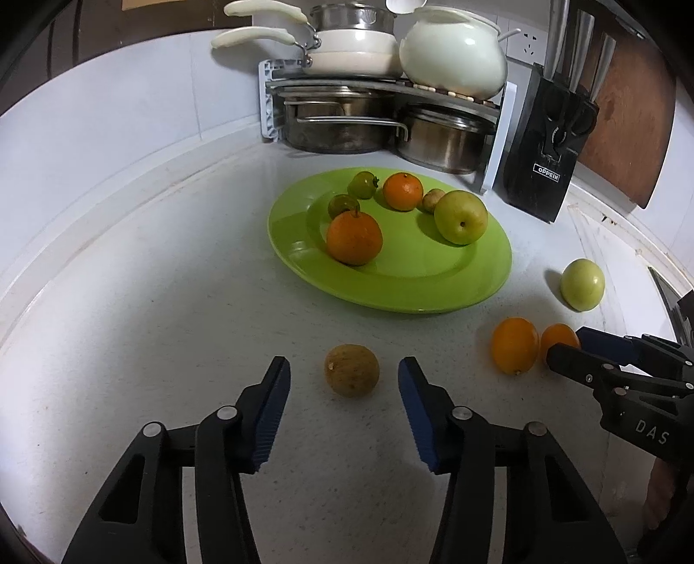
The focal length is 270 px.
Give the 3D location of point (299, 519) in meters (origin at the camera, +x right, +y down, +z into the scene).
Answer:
(-0.021, 0.106, 0.091)

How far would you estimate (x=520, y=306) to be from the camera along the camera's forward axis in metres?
0.186

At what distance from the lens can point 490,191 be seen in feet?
1.105

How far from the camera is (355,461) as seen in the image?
11.4 centimetres

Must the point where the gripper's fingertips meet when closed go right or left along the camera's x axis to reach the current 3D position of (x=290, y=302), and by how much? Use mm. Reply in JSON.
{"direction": "left", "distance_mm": 36}

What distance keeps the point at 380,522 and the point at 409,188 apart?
0.863 feet

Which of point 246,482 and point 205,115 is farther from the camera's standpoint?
point 205,115

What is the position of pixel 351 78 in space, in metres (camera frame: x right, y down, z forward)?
(0.011, -0.312, 0.292)

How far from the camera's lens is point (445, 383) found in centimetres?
14.3

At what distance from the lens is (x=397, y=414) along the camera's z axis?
13.1 cm

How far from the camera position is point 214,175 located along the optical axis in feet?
1.099

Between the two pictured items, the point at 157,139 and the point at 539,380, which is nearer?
the point at 539,380

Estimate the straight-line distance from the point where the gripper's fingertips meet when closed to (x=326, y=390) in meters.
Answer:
0.022

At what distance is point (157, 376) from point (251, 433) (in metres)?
0.115

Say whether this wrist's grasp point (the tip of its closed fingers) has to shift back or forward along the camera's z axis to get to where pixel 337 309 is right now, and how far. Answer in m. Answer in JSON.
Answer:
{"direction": "forward", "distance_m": 0.048}

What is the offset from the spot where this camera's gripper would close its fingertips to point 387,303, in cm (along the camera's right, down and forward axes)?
(2.6, -3.0, 2.8)

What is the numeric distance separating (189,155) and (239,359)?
355 mm

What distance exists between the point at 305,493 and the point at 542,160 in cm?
42.4

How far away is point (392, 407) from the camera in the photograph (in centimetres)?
13.4

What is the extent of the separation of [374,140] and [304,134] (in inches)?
4.51

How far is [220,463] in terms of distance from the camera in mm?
52

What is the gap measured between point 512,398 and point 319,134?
415 millimetres

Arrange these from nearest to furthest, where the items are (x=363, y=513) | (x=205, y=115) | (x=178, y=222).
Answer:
(x=363, y=513) → (x=178, y=222) → (x=205, y=115)

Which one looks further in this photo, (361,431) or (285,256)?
(285,256)

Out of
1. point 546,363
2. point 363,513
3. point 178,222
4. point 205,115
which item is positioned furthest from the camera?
point 205,115

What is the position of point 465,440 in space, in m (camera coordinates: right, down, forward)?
(0.034, 0.041, 0.061)

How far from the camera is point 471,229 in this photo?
0.660 feet
